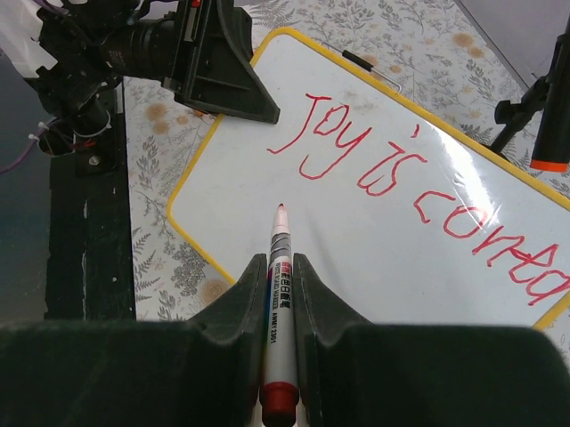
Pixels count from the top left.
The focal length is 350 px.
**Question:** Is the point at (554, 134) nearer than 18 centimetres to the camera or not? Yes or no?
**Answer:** No.

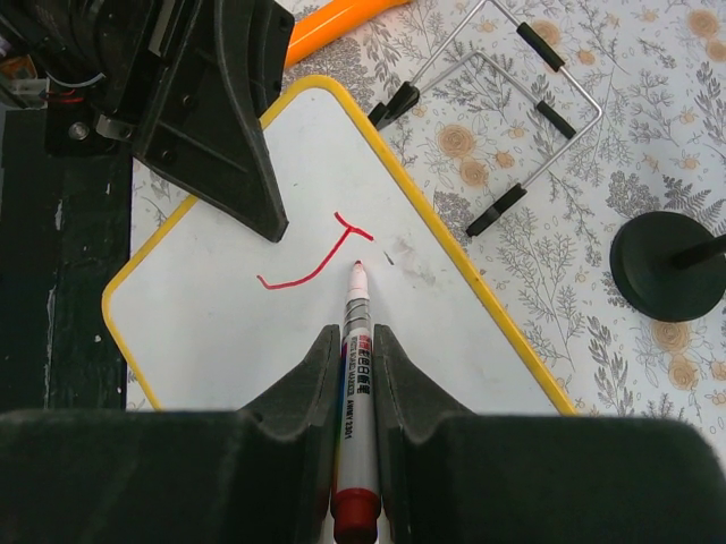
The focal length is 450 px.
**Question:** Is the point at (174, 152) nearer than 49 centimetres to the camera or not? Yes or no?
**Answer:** Yes.

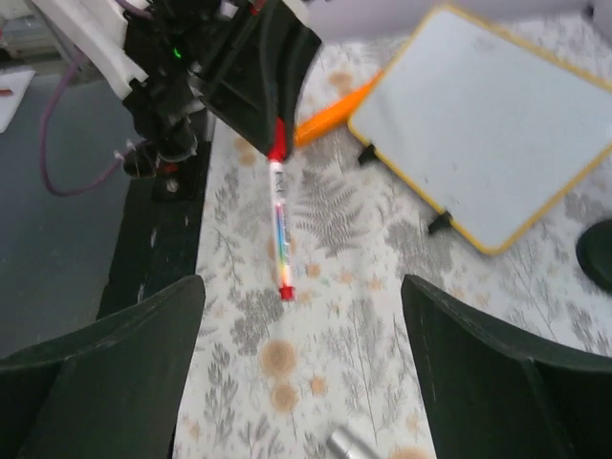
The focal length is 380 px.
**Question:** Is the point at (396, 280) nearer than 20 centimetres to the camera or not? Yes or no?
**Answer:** No.

